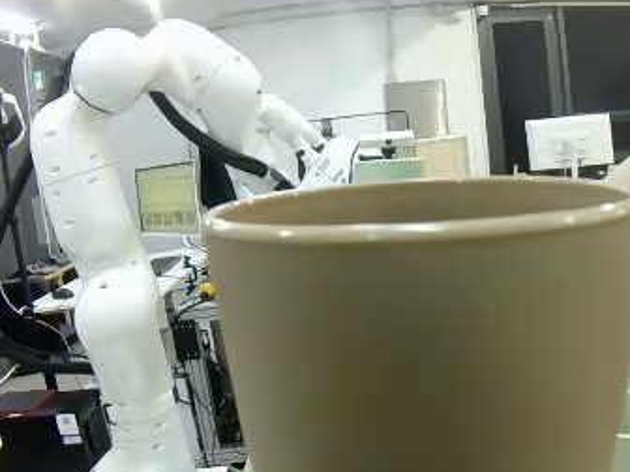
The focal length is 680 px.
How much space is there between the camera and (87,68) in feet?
2.758

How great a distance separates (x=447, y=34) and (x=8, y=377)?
4.668 meters

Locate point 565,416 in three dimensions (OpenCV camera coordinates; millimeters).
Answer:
(35, 25, 87)

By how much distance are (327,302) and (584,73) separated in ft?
21.887

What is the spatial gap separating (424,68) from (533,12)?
1.213 m

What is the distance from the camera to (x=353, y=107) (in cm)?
605.3

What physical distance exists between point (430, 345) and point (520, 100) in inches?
252.96

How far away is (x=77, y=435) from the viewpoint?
6.784 ft

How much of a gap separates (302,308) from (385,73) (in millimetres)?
6146

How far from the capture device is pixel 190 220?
311.7cm

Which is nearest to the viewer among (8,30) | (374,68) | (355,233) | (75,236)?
(355,233)

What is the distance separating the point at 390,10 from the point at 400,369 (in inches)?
245.56

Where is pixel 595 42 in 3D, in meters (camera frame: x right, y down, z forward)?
(2.664, -1.941, 5.985)

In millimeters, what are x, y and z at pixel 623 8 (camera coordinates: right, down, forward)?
(2964, -2318, 5922)

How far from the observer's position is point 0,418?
2130mm

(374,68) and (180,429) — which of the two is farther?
(374,68)

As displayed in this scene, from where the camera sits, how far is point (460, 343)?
0.267 feet

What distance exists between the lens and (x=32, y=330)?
8.262 ft

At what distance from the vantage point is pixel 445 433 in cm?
8.5

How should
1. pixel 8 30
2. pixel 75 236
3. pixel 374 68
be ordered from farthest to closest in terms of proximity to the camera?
pixel 374 68 > pixel 8 30 > pixel 75 236

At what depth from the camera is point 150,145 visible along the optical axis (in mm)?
3618

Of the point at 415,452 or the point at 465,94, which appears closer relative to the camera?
the point at 415,452
